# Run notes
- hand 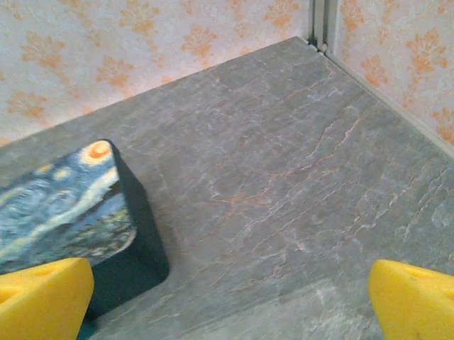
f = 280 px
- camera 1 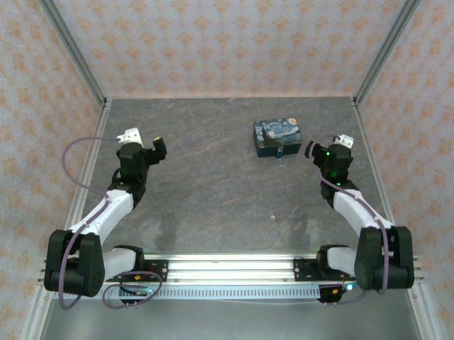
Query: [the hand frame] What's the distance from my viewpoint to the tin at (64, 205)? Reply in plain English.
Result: 0.221 metres or so.
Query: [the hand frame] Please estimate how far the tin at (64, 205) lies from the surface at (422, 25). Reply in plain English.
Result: Roughly 0.407 metres.
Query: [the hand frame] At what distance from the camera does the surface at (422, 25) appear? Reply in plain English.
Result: 0.308 metres from the camera.
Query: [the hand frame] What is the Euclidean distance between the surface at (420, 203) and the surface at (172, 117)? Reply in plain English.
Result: Straight line: 0.307 metres.
